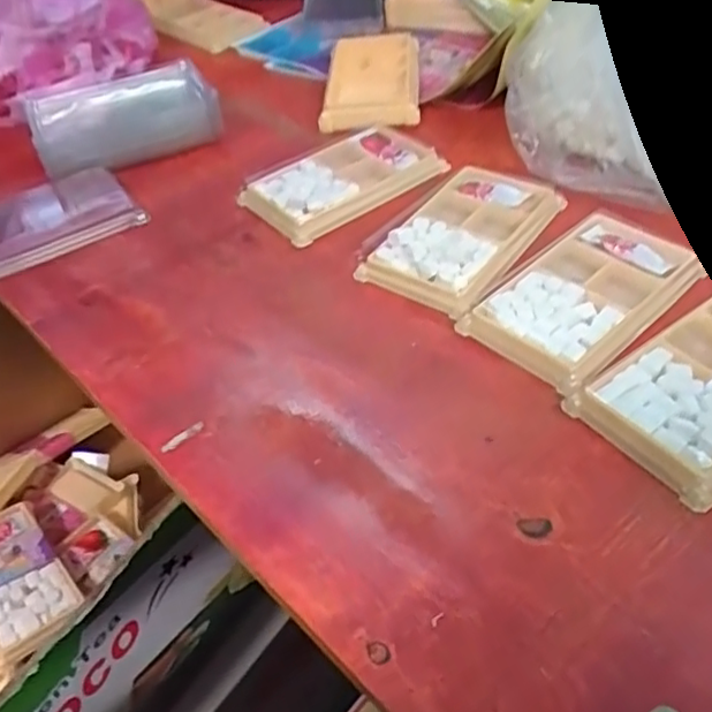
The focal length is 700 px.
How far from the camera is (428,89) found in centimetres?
62.8

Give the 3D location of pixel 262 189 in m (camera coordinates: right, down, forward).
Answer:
(-0.068, -0.121, 0.508)

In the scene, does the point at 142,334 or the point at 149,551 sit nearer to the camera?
the point at 142,334

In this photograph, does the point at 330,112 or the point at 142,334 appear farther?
the point at 330,112

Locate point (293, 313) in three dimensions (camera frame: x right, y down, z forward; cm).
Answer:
(-3.8, -2.6, 42.6)

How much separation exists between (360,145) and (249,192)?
0.308 feet

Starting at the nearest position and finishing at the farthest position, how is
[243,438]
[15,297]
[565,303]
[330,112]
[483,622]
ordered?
[483,622] < [243,438] < [565,303] < [15,297] < [330,112]

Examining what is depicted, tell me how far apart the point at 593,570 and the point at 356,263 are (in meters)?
0.23

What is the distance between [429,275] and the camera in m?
0.42

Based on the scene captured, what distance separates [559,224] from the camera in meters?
0.47

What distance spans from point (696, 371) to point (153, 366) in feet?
0.94

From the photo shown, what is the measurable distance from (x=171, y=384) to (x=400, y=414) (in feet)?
0.41

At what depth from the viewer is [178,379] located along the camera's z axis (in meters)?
0.38

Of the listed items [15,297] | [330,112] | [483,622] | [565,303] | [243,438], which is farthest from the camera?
[330,112]

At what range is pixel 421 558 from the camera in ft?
0.99

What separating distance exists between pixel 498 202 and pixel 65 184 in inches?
12.42

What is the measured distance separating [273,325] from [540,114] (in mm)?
261

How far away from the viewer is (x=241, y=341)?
16.07 inches

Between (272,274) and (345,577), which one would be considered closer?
(345,577)

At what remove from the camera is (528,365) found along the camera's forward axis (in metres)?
0.37

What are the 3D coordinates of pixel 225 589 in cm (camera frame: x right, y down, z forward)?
(-11.4, 20.4, 61.2)

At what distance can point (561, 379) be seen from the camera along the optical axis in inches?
14.21

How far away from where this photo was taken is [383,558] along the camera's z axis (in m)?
0.30
